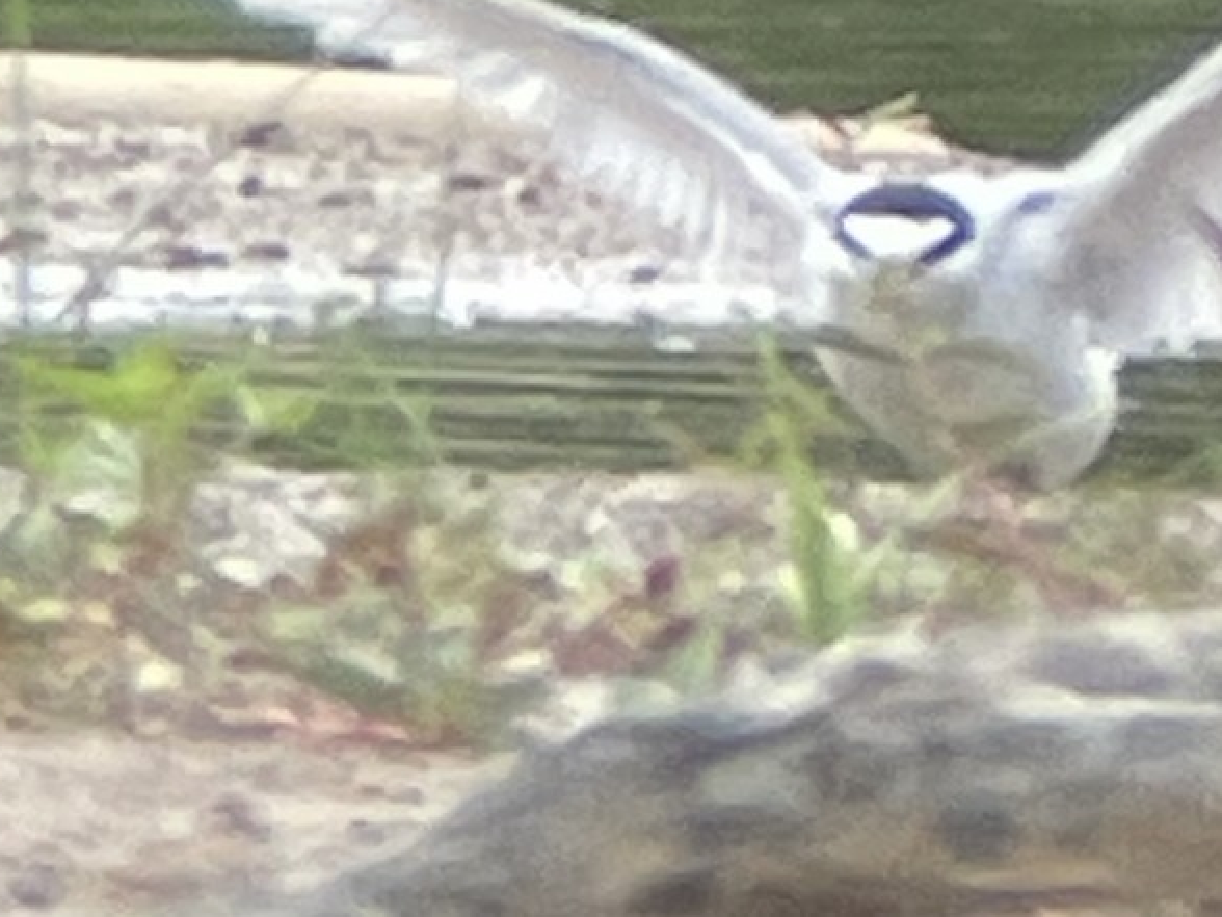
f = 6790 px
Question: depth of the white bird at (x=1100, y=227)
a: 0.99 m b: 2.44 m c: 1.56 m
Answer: c

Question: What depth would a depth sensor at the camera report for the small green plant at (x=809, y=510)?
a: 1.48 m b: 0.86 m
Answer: a

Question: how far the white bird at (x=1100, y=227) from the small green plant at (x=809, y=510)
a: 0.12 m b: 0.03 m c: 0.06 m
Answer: a

